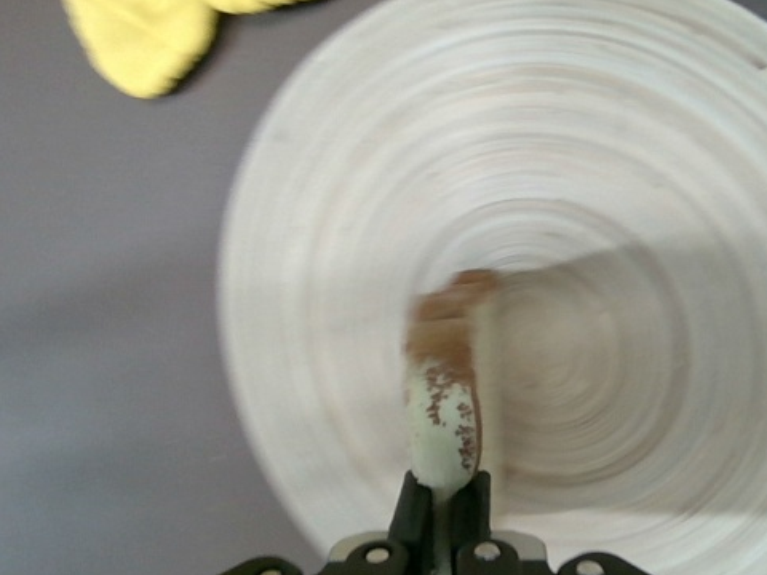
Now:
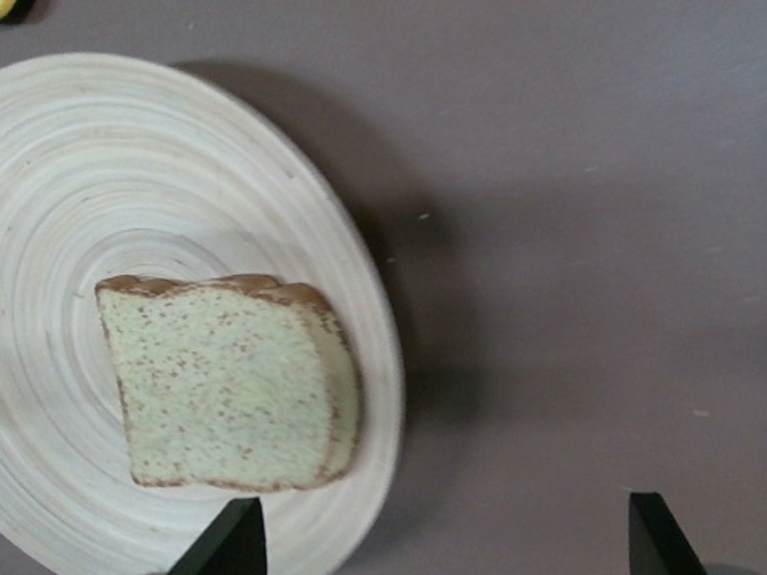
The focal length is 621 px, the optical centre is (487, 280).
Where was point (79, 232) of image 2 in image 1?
[420, 221]
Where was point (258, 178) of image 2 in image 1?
[687, 91]
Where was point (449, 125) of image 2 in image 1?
out of view
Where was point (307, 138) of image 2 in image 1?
hidden
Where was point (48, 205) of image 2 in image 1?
[386, 193]
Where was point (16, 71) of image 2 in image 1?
[366, 23]
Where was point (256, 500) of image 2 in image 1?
on the gripper
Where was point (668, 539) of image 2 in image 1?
on the gripper
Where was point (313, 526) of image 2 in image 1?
out of view
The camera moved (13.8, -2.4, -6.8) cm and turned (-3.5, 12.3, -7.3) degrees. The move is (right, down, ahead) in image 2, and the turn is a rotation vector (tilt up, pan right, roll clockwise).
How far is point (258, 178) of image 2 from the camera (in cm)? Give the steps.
Same point in image 1: (687, 91)
Lens distortion: small
With the camera's turn undone = (687, 91) rotated by (3.5, -12.3, 7.3) degrees = (574, 77)
Shift in x = 574 - 258 = 316 px
Pixels from centre = 574 - 487 = 87 px
Depth = (focal length * move right - pixels from centre * move ahead) / shift = (621 * 13.8 - 87 * (-6.8)) / 316 = (8569.8 - (-591.6)) / 316 = 9161.4 / 316 = 29.0 cm
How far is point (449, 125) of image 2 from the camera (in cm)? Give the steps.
Same point in image 1: out of view, so can't triangulate
Depth by eye: about 29.5 cm
